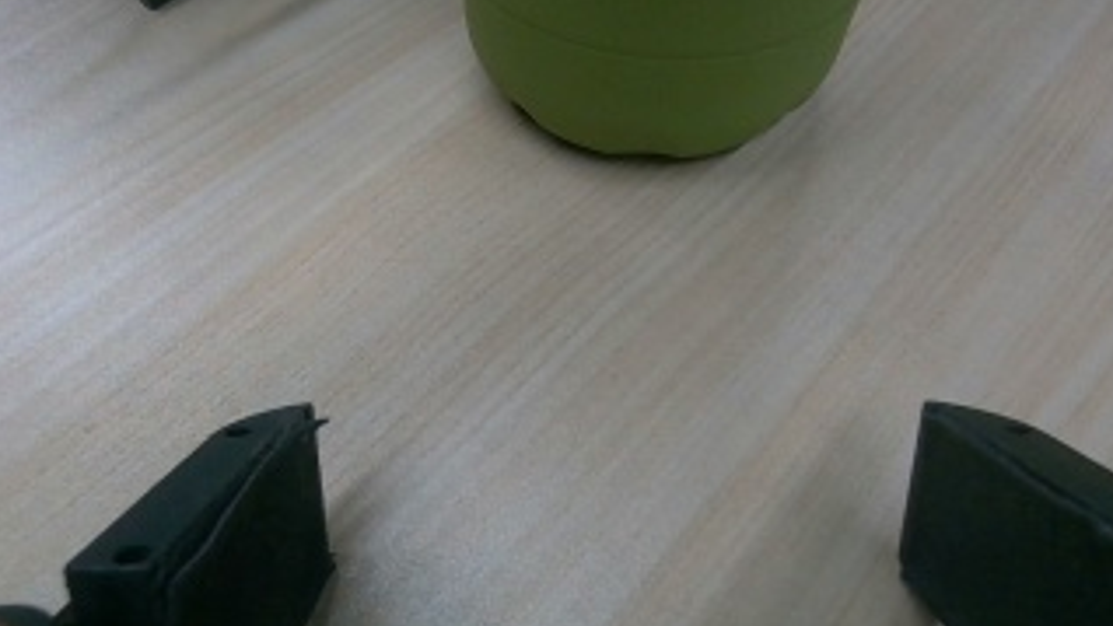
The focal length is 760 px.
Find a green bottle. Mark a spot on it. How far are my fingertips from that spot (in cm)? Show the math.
Where the fingertips would meet: at (618, 442), depth ≈ 11.4 cm
Green bottle: at (659, 64), depth ≈ 11.8 cm
Forward = object depth - fingertip depth = 11.8 - 11.4 = 0.4 cm
Right of the fingertips ≈ 0.7 cm
Down from the fingertips ≈ -5.9 cm
Straight-line distance = sqrt(forward^2 + right^2 + down^2) = sqrt(0.4^2 + 0.7^2 + (-5.9)^2) = 6.0 cm
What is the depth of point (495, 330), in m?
0.123
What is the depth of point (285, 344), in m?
0.121
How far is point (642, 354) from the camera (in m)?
0.121
